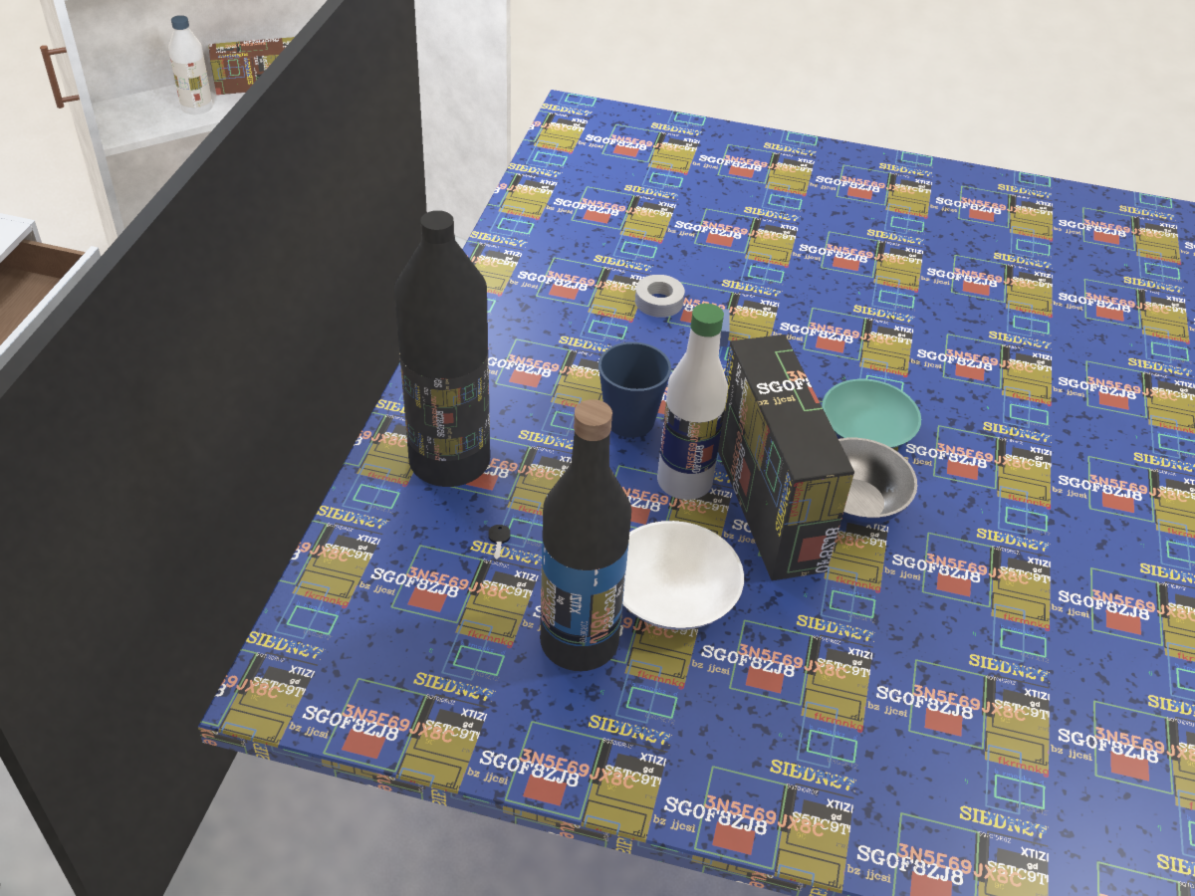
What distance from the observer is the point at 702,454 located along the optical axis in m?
1.313

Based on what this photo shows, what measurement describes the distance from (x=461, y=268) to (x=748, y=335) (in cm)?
47.9

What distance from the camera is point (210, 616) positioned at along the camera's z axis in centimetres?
164.9

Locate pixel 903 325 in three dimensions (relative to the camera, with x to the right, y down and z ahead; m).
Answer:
(0.378, -0.152, 1.581)

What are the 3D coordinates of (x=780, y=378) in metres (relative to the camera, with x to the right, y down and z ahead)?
(0.182, -0.069, 1.276)

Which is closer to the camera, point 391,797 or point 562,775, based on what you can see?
point 562,775

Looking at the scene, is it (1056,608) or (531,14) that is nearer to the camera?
(1056,608)

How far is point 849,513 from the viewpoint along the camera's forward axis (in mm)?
1302

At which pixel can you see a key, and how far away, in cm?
(499, 538), 130.6 cm

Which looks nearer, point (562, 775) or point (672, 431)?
point (562, 775)

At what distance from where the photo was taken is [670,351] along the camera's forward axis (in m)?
1.525

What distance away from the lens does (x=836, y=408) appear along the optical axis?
1.457m

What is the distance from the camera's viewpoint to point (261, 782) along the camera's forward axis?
1.811 metres

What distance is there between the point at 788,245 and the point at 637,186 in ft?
0.756

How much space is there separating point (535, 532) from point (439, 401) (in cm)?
16.9

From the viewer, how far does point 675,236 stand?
1687mm

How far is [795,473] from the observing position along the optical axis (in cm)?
118.6

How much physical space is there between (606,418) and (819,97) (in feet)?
7.909

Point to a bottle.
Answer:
[585, 550]
